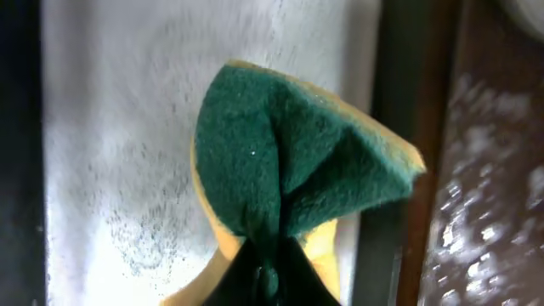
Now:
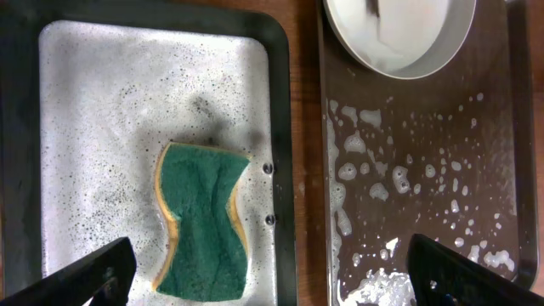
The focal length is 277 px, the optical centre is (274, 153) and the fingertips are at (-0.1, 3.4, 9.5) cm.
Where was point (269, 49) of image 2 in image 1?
out of view
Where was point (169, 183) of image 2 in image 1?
[216, 166]
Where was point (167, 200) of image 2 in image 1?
[211, 202]
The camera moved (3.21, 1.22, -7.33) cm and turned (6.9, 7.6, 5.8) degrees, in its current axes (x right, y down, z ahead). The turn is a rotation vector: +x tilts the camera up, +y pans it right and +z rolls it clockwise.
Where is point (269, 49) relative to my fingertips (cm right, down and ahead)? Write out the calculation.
In image 1: out of view, so can't triangulate
Depth ~ 24.8 cm
Right of the camera = (x - centre x) * depth / focal length = (269 - 274) * 24.8 / 277 = -0.4 cm
Down from the camera = (y - centre y) * depth / focal length = (49 - 153) * 24.8 / 277 = -9.3 cm
Offset = (right, down, depth) - fingertips = (-0.4, -9.3, 24.8) - (-0.1, 3.4, 9.5) = (-0.3, -12.7, 15.3) cm
Between the fingers? no
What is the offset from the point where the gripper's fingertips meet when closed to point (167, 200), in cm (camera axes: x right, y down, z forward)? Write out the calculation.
In image 1: (211, 202)
Lens distortion: small
With the camera's turn undone = (211, 202) rotated by (-6.9, -7.6, -5.8) degrees = (176, 249)
Disparity in y = 249 - 200 = 49 px
Pixels from centre = 249 - 153 = 96 px
Depth = (focal length * move down - pixels from centre * move ahead) / disparity = (277 * 1.22 - 96 * (-7.33)) / 49 = (337.94 - (-703.68)) / 49 = 1041.62 / 49 = 21.3 cm
Right of the camera = (x - centre x) * depth / focal length = (167 - 274) * 21.3 / 277 = -8.2 cm
Down from the camera = (y - centre y) * depth / focal length = (200 - 153) * 21.3 / 277 = 3.6 cm
Offset = (right, down, depth) - fingertips = (-8.2, 3.6, 21.3) - (-0.1, 3.4, 9.5) = (-8.1, 0.2, 11.8) cm
Between the fingers? no
